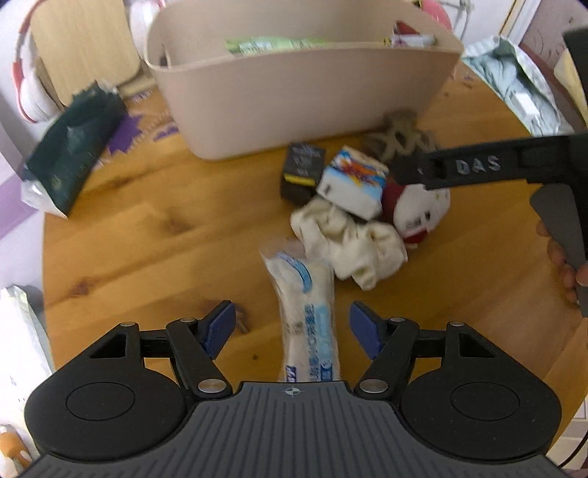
Judge whether the point at (148, 199) lies more than 50cm away from the camera. Format: JSON
Answer: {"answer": false}
How long would a straight line from the point at (345, 196) to the point at (202, 169) be? (in cm) Format: JSON
Answer: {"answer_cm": 14.1}
How far is the point at (329, 232) from me, looking through this camera? (in cm) Format: JSON
Answer: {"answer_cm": 21.7}
In terms of distance to the camera, which is greater: the point at (345, 196) or the point at (391, 34)? Format: JSON
Answer: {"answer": "point at (391, 34)"}
Which is the closer of the two, the point at (221, 450) or the point at (117, 57)? Format: JSON
Answer: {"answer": "point at (221, 450)"}
